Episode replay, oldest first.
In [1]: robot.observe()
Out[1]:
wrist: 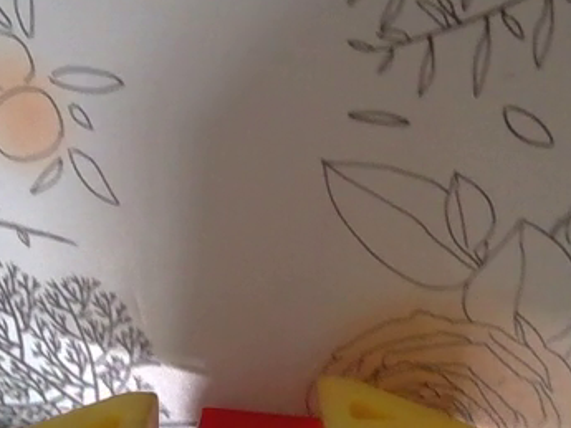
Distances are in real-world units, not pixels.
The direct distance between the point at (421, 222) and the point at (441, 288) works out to 0.4 inches.
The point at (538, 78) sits 3.3 inches from the camera.
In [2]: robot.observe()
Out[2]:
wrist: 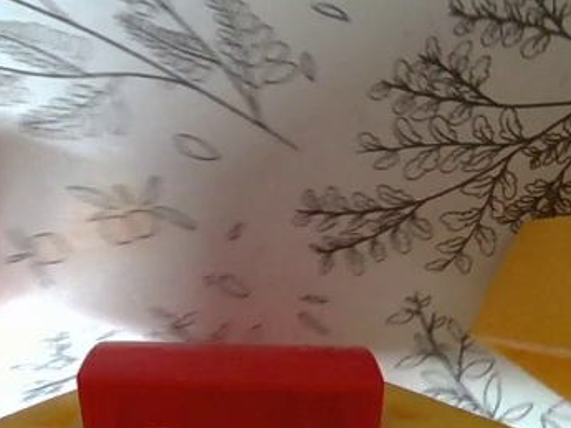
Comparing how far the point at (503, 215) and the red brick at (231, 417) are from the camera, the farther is the point at (503, 215).
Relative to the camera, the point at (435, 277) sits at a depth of 4.0 inches.
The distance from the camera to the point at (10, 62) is 3.6 inches.
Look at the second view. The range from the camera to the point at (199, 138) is 3.7 inches.
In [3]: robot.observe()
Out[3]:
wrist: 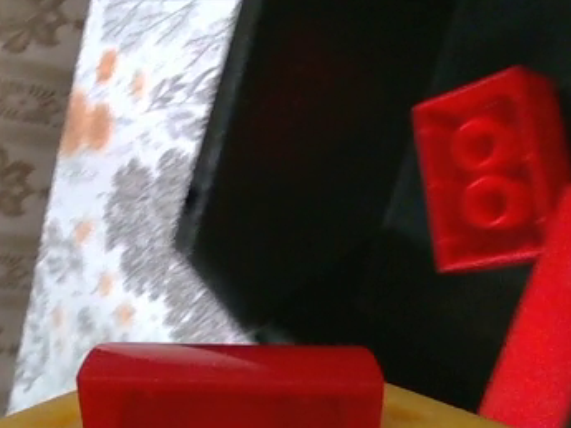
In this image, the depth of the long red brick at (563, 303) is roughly 5.8 inches.
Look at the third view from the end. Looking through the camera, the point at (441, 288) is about 3.7 inches away.
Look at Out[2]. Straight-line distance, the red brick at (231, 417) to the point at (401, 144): 1.8 inches.
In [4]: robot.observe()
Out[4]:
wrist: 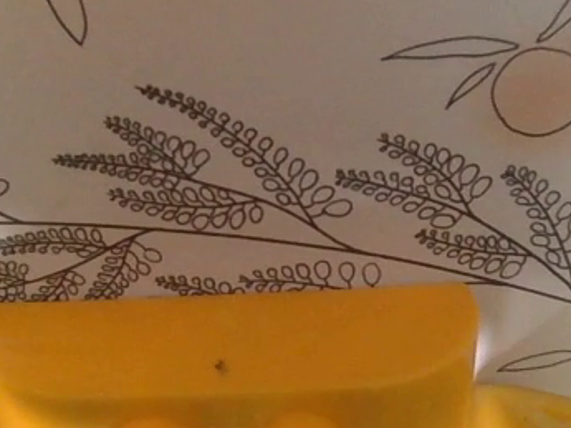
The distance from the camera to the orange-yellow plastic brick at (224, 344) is 3.2 inches.
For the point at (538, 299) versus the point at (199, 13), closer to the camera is the point at (199, 13).
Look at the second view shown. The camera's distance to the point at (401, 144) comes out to 3.7 inches.
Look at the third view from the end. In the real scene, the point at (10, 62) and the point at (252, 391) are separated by 2.3 inches, point to point.
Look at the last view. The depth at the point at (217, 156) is 3.0 inches.
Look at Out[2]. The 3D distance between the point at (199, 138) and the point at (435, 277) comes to 1.6 inches.
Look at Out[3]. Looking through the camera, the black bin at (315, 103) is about 7.3 inches away.
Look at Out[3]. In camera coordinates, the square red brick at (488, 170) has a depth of 6.9 inches.
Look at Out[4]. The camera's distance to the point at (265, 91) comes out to 2.9 inches.
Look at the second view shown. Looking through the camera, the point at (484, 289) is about 4.1 inches away.
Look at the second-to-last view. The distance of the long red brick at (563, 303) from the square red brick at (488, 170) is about 1.7 inches.
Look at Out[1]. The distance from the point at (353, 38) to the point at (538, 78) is 0.9 inches.
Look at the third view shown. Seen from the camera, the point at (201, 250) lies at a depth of 7.1 inches.
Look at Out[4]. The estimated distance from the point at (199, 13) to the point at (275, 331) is 1.6 inches.
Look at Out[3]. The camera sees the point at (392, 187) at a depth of 8.7 inches.
